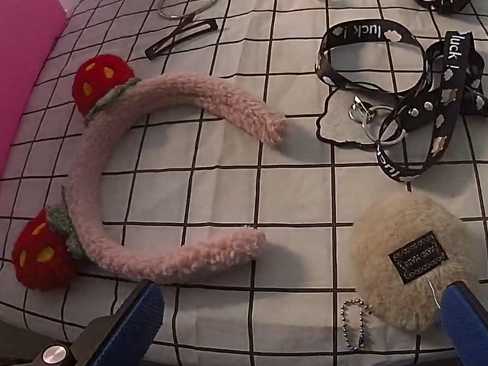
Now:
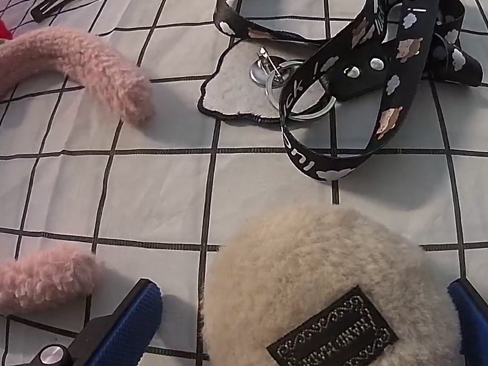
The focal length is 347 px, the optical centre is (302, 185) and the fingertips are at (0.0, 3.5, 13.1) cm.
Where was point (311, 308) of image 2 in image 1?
[411, 238]
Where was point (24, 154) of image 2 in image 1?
[176, 167]
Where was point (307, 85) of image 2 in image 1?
[388, 123]
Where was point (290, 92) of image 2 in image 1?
[379, 128]
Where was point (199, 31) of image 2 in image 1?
[305, 79]
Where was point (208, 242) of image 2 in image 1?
[337, 221]
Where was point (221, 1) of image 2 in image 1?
[322, 60]
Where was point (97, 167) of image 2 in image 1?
[249, 177]
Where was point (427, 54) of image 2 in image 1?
[460, 99]
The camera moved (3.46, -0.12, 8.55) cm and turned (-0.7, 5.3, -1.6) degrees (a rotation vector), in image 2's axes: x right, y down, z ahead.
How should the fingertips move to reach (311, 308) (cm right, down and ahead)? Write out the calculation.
Match in image 1: (411, 238)
Lens distortion: small
Without the rotation = (411, 238) rotated by (0.7, -5.3, 1.6) degrees = (375, 235)
Disparity in y = 235 − 308 = -73 px
Pixels from centre = 235 − 185 = 50 px
Depth = (focal length × move down − pixels from centre × move ahead) / disparity = (347 × (-0.12) − 50 × 8.55) / (-73) = (-41.64 − 427.5) / (-73) = -469.14 / (-73) = 6.4 cm
Right of the camera = (x − centre x) × depth / focal length = (311 − 302) × 6.4 / 347 = 0.2 cm
Down from the camera = (y − centre y) × depth / focal length = (308 − 185) × 6.4 / 347 = 2.3 cm
From the fingertips = (right, down, depth) − fingertips = (0.2, 2.3, 6.4) − (0.0, 3.5, 13.1) = (0.2, -1.2, -6.7) cm
Between the fingers? no
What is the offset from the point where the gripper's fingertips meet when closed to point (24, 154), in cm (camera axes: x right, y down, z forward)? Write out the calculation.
Match in image 1: (176, 167)
Lens distortion: too large to triangulate
Depth ≈ 13.4 cm
Right of the camera ≈ -14.2 cm
Down from the camera ≈ -1.6 cm
From the fingertips = (right, down, depth) − fingertips = (-14.2, -1.6, 13.4) − (0.0, 3.5, 13.1) = (-14.2, -5.1, 0.3) cm
Between the fingers? no
